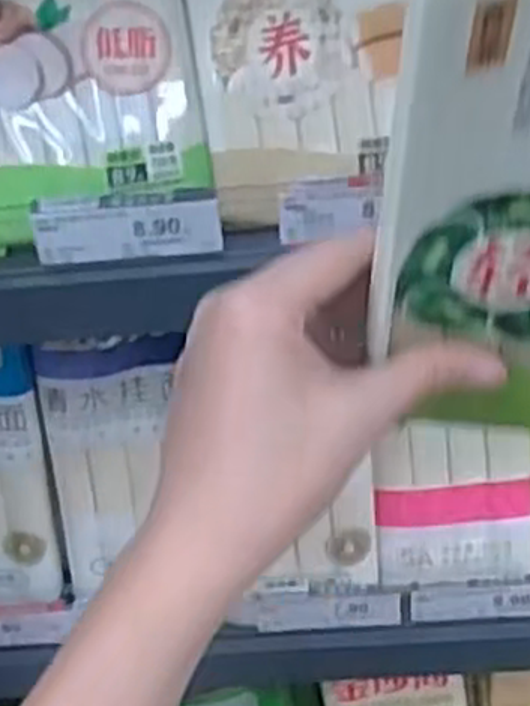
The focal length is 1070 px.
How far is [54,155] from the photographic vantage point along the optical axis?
61.3 centimetres

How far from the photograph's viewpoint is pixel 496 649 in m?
0.784

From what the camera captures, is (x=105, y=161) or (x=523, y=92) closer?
(x=523, y=92)

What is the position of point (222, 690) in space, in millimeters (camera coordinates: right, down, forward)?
(-36, 289, 905)

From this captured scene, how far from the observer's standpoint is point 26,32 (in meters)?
0.602

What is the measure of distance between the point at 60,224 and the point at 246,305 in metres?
0.258

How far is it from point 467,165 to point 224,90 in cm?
29.8

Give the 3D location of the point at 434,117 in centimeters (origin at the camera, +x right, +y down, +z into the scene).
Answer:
(4.6, -6.4, 29.9)

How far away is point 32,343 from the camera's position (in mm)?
703

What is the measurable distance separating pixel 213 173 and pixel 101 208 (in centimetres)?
6.8

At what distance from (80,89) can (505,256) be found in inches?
13.31

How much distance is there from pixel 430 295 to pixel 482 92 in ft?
0.280

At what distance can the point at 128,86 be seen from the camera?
61.2 cm

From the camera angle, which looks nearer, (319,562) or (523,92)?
(523,92)

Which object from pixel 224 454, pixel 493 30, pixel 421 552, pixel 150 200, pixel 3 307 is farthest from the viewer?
pixel 421 552

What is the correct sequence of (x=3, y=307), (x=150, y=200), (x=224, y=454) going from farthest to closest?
1. (x=3, y=307)
2. (x=150, y=200)
3. (x=224, y=454)

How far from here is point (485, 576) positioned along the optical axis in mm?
769

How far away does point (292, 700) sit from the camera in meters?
0.937

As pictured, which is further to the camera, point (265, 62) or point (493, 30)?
point (265, 62)

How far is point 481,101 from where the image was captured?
29.6 cm

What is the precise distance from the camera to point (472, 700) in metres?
0.865

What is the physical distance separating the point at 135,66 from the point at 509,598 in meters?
0.431

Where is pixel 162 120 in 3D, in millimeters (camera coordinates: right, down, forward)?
(-58, -131, 617)
